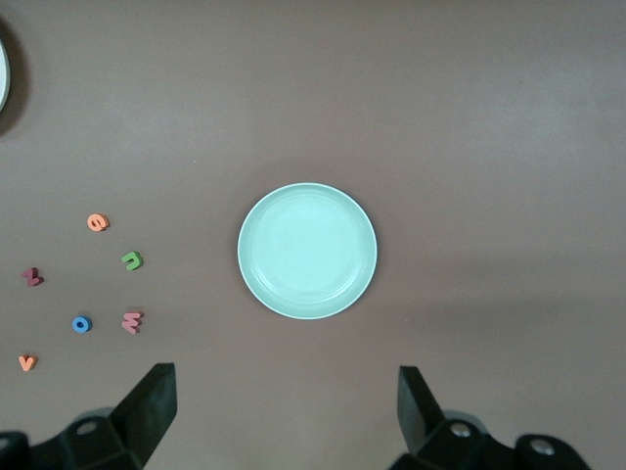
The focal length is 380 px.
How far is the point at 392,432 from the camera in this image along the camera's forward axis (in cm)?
60.4

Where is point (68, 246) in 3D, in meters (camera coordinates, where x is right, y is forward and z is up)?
(-0.377, 0.573, -0.015)

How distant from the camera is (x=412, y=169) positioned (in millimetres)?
541

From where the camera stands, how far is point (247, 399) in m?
0.604

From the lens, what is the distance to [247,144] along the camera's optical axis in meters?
0.543

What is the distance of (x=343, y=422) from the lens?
0.604 m

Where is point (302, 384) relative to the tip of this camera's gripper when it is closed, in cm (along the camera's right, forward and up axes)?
(-0.9, 43.3, -17.3)

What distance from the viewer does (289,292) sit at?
1.866ft

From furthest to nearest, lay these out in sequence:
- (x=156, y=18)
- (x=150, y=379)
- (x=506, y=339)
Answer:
(x=506, y=339), (x=156, y=18), (x=150, y=379)

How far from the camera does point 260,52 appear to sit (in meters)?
0.523

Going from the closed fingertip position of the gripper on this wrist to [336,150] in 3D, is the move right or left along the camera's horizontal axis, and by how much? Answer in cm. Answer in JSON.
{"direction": "right", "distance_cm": 4.1}

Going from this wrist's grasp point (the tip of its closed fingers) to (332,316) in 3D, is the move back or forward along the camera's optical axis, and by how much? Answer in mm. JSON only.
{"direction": "forward", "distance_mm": 414}

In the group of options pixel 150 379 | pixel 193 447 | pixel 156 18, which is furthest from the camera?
pixel 193 447

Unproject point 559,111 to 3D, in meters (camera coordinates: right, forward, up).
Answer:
(0.341, 0.523, 0.175)

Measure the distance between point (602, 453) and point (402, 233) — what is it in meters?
0.479

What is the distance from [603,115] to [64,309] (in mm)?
848

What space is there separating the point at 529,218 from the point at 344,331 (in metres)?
0.319

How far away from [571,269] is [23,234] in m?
0.827

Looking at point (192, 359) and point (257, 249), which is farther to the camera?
point (192, 359)

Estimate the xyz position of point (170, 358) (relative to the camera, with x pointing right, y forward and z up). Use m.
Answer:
(-0.230, 0.597, -0.194)

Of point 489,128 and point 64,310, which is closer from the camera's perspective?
point 489,128

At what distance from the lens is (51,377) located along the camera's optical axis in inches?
23.92

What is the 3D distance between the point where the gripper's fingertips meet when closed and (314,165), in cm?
41.4

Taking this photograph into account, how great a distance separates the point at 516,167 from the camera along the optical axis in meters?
0.537

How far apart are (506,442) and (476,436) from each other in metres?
0.624

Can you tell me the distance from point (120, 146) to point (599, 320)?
75.8 cm

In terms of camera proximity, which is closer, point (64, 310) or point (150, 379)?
point (150, 379)
